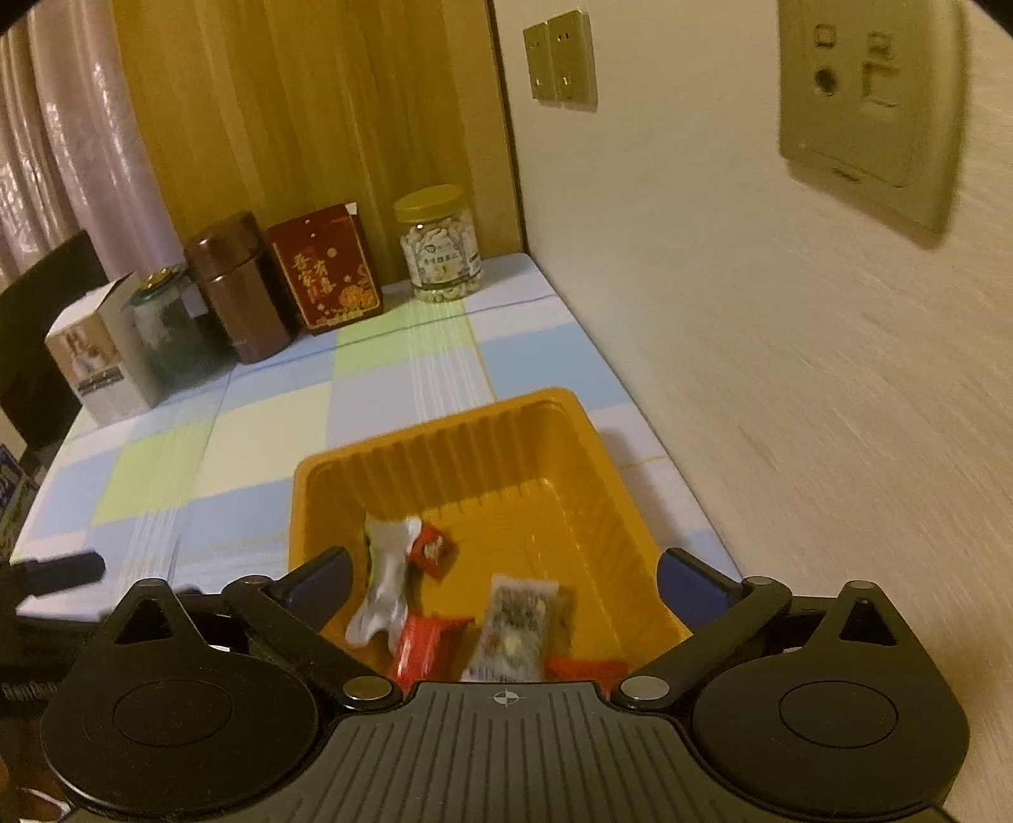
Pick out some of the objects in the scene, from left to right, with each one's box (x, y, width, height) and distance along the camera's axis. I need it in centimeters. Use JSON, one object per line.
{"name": "curtain", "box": [113, 0, 407, 282], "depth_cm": 45.9}
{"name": "jar with yellow lid", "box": [130, 265, 93, 127], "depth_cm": 50.9}
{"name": "brown metal canister", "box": [185, 212, 113, 151], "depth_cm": 51.5}
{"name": "red box", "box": [265, 203, 117, 131], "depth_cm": 53.1}
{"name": "yellow plastic bin", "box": [289, 389, 400, 281], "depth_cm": 36.8}
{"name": "white plastic wrapper", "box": [345, 516, 77, 139], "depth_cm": 28.4}
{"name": "red snack packet", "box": [388, 613, 85, 80], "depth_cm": 25.4}
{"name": "jar with yellow lid", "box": [394, 185, 88, 117], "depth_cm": 54.8}
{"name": "red snack packet", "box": [408, 522, 40, 57], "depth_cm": 31.7}
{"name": "white plastic wrapper", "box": [462, 575, 97, 107], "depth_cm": 24.9}
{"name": "beige wall socket", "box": [523, 22, 34, 79], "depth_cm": 37.1}
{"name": "red snack packet", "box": [546, 657, 83, 39], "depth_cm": 24.6}
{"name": "beige wall socket", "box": [548, 10, 48, 96], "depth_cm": 32.5}

